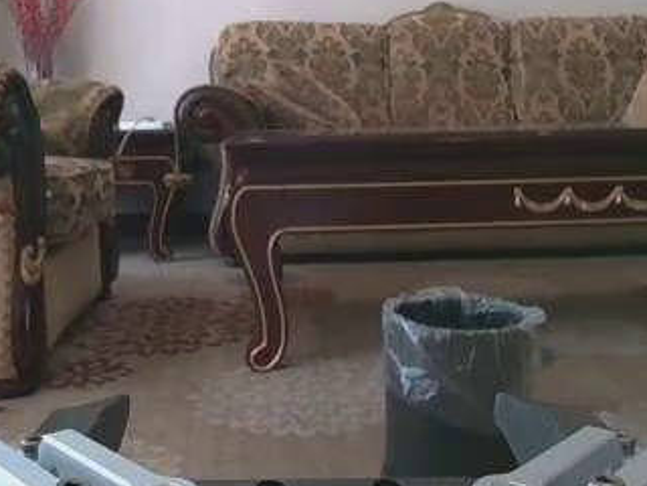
The spot at (504, 51) and the worktop at (573, 185) sit about 1.93 m from each other.
The spot at (170, 136) and the spot at (271, 241) sit about 1.35 m from each other.
The spot at (435, 371) and the bin at (455, 369) sit about 0.03 m from each other.
